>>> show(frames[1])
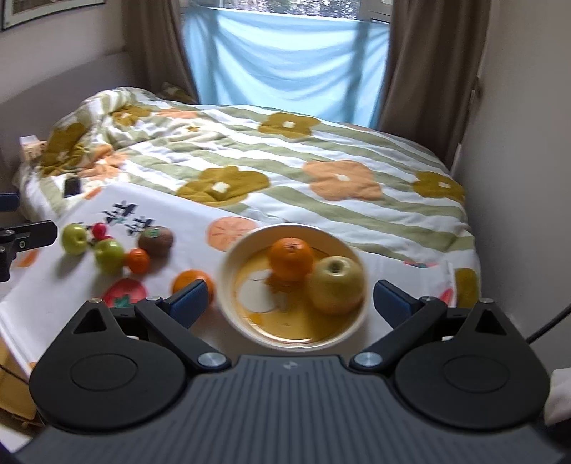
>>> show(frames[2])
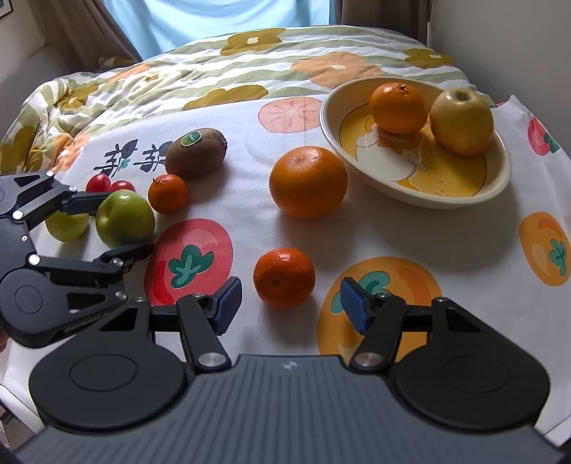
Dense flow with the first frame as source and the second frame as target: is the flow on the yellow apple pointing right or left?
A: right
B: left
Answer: A
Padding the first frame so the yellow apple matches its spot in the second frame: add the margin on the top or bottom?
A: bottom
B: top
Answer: A
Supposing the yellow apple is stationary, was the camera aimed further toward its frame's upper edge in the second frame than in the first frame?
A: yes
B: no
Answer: B
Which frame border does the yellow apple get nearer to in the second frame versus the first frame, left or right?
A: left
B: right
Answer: B
